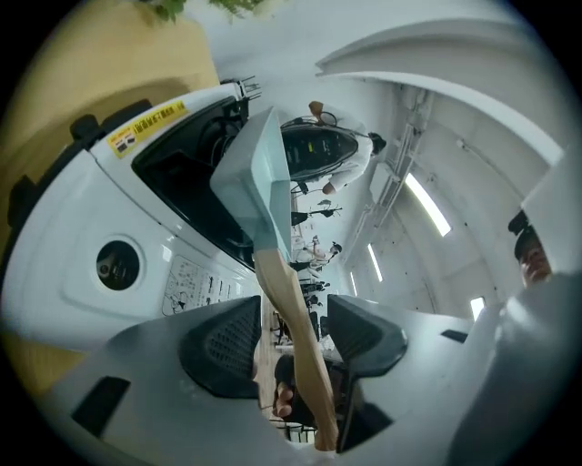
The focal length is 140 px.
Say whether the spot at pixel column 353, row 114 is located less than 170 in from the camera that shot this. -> yes
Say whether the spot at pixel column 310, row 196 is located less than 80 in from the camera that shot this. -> no
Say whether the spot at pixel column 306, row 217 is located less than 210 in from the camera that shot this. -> yes
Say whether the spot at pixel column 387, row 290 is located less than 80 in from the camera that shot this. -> no
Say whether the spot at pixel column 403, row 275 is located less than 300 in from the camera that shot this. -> yes
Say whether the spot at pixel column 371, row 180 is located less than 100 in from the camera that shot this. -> no
